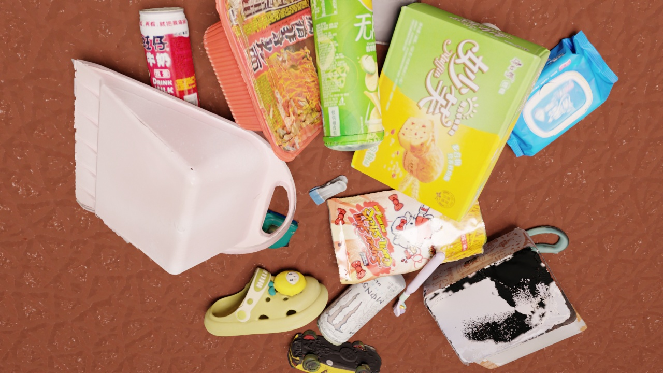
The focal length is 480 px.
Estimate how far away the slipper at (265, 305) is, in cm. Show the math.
Opposite edges: (206, 311), (327, 302)
Physical size across the view ≈ 17.9 cm
Size in the image = sqrt((327 - 206)^2 + (311 - 302)^2) = 121 px
Depth = focal length * physical size / size in the image = 480 * 17.9 / 121 = 71.0 cm
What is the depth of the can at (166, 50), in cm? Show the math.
Opposite edges: (162, 7), (175, 96)
Physical size across the view ≈ 10.7 cm
Size in the image = sqrt((175 - 162)^2 + (96 - 7)^2) = 90 px
Depth = focal length * physical size / size in the image = 480 * 10.7 / 90 = 57.1 cm
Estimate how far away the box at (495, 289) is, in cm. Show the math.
Opposite edges: (423, 302), (568, 240)
Physical size across the view ≈ 23.8 cm
Size in the image = sqrt((568 - 423)^2 + (302 - 240)^2) = 158 px
Depth = focal length * physical size / size in the image = 480 * 23.8 / 158 = 72.3 cm
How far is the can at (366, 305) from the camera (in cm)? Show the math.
Opposite edges: (327, 340), (400, 274)
Physical size across the view ≈ 15.2 cm
Size in the image = sqrt((400 - 327)^2 + (340 - 274)^2) = 98 px
Depth = focal length * physical size / size in the image = 480 * 15.2 / 98 = 74.4 cm
